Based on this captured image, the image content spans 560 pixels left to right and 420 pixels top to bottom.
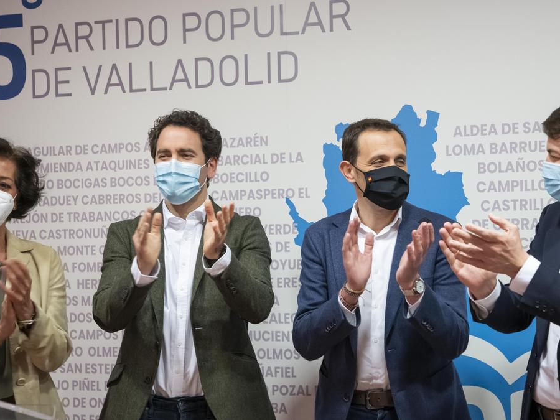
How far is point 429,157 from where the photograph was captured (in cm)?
364

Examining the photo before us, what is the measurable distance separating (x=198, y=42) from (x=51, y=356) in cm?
196

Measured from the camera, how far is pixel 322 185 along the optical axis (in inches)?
149

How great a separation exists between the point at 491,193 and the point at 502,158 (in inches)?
7.5

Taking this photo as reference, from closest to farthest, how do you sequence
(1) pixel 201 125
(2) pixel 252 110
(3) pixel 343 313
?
(3) pixel 343 313 < (1) pixel 201 125 < (2) pixel 252 110

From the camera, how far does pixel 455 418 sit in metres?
2.76

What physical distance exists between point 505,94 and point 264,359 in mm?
1947

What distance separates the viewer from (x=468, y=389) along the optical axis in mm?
3599

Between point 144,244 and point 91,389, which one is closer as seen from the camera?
point 144,244

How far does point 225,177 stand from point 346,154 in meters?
1.03

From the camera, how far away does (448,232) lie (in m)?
2.47

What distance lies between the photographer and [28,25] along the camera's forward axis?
4.32 m

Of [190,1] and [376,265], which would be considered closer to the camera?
[376,265]

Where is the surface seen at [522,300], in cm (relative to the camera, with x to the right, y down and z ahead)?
(80, 30, 224)

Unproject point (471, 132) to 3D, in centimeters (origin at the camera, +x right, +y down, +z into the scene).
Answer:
(101, -41, 358)

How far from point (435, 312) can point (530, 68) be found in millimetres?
1632

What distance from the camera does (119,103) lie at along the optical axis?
416cm

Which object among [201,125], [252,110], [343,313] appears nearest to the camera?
[343,313]

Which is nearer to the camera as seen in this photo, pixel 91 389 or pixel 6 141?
pixel 6 141

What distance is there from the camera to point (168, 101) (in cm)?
407

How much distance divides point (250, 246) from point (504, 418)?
5.51 feet

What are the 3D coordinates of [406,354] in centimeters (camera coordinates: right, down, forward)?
(50, 57, 270)

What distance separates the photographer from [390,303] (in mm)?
2762
